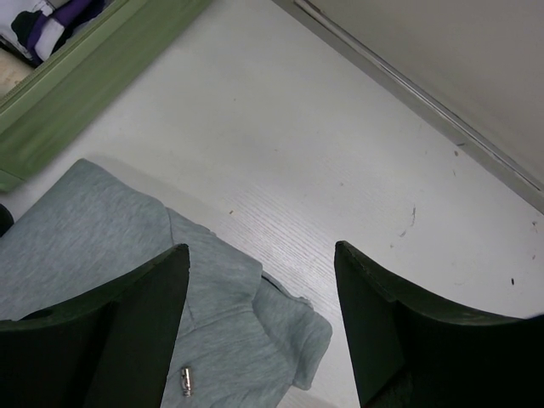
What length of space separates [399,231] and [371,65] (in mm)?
221

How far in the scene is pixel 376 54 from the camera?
448 millimetres

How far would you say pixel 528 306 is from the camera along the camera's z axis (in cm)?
41.3

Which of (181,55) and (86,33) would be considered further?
(181,55)

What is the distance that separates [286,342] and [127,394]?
0.800 feet

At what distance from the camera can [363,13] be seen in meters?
0.414

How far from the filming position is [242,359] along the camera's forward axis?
29.6 centimetres

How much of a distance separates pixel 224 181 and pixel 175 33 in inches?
6.67

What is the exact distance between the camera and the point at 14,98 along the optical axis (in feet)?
0.743

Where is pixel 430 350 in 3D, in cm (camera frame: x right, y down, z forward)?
(2.8, 2.5, 5.8)

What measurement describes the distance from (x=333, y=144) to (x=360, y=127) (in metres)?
0.046

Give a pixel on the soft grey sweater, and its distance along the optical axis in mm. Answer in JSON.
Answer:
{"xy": [102, 255], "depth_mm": 286}

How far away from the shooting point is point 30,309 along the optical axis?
0.267 meters

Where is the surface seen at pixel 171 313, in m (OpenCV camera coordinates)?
(-0.037, 0.039, 0.121)

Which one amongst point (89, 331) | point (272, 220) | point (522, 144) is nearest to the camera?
point (89, 331)

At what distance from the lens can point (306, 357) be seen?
11.95 inches

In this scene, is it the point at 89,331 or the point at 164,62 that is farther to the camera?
the point at 164,62

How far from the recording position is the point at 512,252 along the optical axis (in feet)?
1.394
